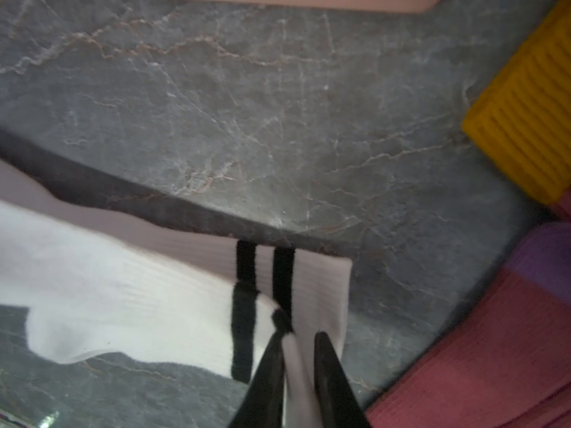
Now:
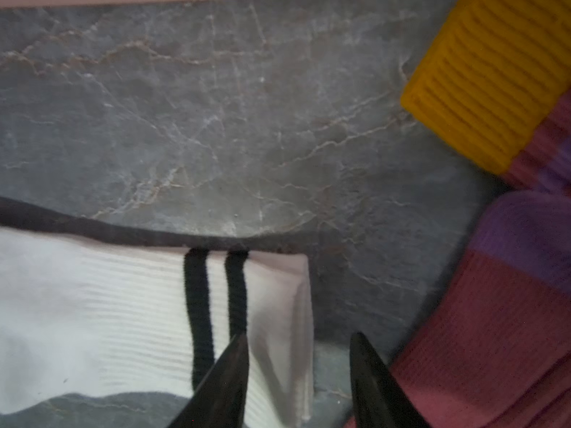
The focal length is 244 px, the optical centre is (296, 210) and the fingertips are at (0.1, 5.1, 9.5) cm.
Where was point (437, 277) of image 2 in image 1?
[469, 290]
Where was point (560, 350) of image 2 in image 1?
out of view
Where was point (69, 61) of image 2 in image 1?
[137, 48]
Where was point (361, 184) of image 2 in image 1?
[409, 197]
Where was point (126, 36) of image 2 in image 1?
[197, 30]
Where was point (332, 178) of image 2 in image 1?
[382, 189]
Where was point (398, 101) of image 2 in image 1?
[457, 124]
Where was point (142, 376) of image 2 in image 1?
[179, 349]
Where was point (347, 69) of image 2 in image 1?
[411, 87]
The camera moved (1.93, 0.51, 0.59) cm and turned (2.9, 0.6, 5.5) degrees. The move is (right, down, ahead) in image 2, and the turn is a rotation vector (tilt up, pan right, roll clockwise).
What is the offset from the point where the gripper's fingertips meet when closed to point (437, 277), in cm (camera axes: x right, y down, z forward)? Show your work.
In image 1: (469, 290)
Lens distortion: small
Corrected for the turn = (469, 290) rotated by (-2.9, -0.6, -5.5) degrees = (475, 286)
Parallax in x = 475 - 437 = 38 px
Pixels from centre = 475 - 296 = 179 px
Depth = (focal length · move right - pixels from centre · move ahead) / parallax = (244 · 1.93 - 179 · 0.59) / 38 = (470.92 - 105.61) / 38 = 365.31 / 38 = 9.6 cm
Right of the camera = (x - centre x) · depth / focal length = (437 - 296) · 9.6 / 244 = 5.5 cm
Down from the camera = (y - centre y) · depth / focal length = (277 - 210) · 9.6 / 244 = 2.6 cm
Offset = (right, down, depth) - fingertips = (5.5, 2.6, 9.6) - (0.1, 5.1, 9.5) = (5.4, -2.5, 0.1) cm
Between the fingers? no
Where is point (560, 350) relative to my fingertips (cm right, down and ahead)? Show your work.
In image 1: out of view, so can't triangulate
Estimated depth ≈ 8.7 cm
Right of the camera ≈ 9.4 cm
Down from the camera ≈ 4.7 cm
Offset = (right, down, depth) - fingertips = (9.4, 4.7, 8.7) - (0.1, 5.1, 9.5) = (9.3, -0.4, -0.8) cm
Between the fingers? no
